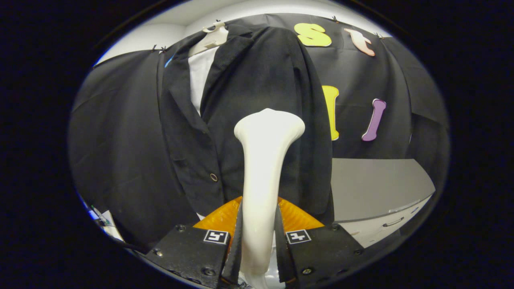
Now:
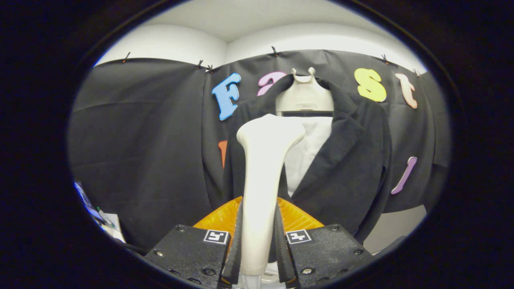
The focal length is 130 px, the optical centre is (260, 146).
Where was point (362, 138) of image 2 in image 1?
[253, 48]
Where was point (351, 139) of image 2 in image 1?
[237, 49]
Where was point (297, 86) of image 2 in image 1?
[208, 35]
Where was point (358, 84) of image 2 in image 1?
[298, 34]
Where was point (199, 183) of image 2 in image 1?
[163, 152]
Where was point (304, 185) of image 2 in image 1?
[204, 100]
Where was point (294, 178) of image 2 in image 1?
[199, 98]
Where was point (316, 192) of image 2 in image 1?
[217, 105]
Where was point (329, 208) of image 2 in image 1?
[235, 121]
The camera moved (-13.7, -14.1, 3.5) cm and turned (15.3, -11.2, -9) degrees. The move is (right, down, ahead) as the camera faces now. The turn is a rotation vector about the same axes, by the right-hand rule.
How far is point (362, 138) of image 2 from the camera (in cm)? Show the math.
Same point in image 1: (253, 48)
Lens distortion: too large to triangulate
Depth by eye ≈ 18.6 cm
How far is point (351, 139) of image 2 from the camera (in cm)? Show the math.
Same point in image 1: (237, 49)
Lens distortion: too large to triangulate
Depth by eye ≈ 18.6 cm
